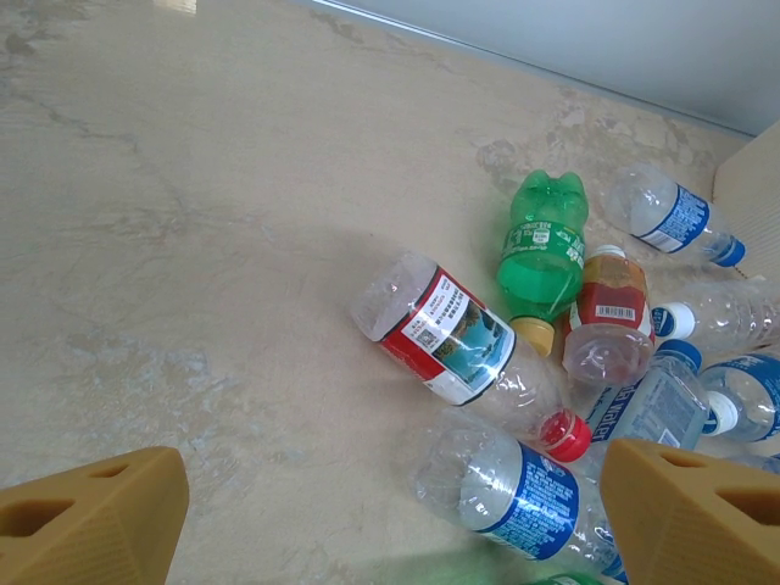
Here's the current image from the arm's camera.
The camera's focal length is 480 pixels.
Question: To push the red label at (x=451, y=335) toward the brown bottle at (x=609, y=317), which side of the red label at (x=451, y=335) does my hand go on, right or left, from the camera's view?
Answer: Left

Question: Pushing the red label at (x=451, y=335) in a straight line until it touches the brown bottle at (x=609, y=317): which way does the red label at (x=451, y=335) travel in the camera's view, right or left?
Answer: Right

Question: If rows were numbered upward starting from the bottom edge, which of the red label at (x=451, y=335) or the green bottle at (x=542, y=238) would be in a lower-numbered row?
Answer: The red label

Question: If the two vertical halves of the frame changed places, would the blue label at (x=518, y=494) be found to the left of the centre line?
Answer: Yes

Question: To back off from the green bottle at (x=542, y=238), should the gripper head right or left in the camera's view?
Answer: Left

